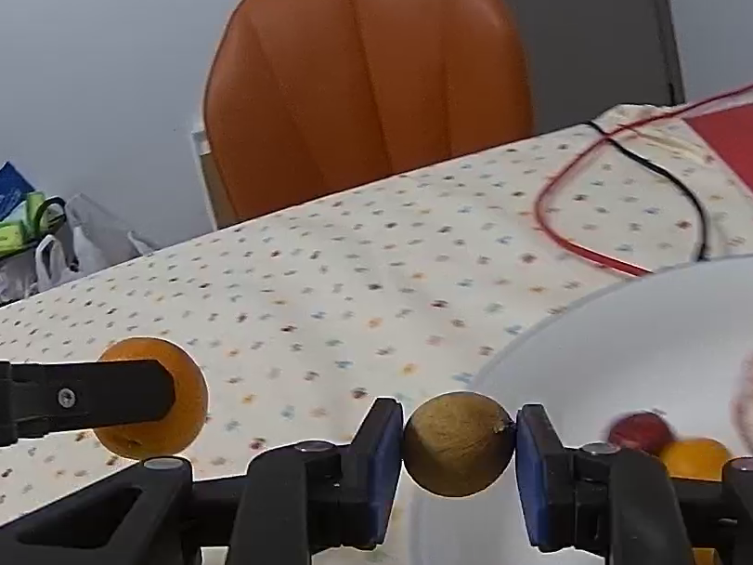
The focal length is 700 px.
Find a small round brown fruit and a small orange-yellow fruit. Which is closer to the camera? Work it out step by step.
Small round brown fruit: at (456, 444), depth: about 12.6 cm
Small orange-yellow fruit: at (693, 456), depth: about 20.0 cm
Comparison: 12.6 < 20.0
Closer to the camera: small round brown fruit
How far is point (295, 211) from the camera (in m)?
0.549
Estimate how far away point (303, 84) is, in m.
1.000
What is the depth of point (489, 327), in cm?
34.1
